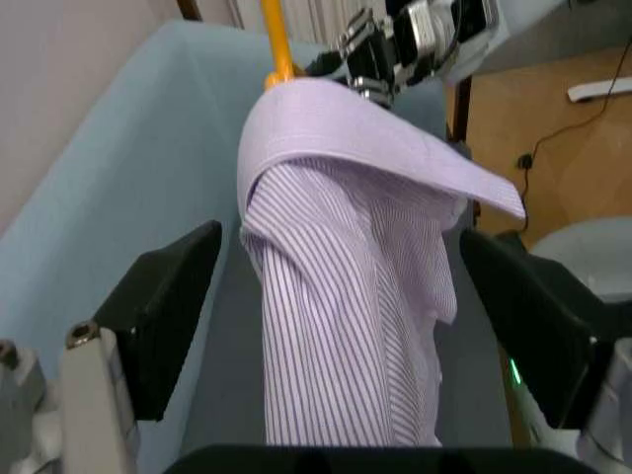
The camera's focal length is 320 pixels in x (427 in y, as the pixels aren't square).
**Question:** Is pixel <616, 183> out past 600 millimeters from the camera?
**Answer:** yep

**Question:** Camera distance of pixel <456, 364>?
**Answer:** 57.6 centimeters

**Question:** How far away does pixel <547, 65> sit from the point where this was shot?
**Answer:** 143.8 centimeters

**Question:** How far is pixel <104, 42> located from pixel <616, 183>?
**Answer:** 158.8 centimeters

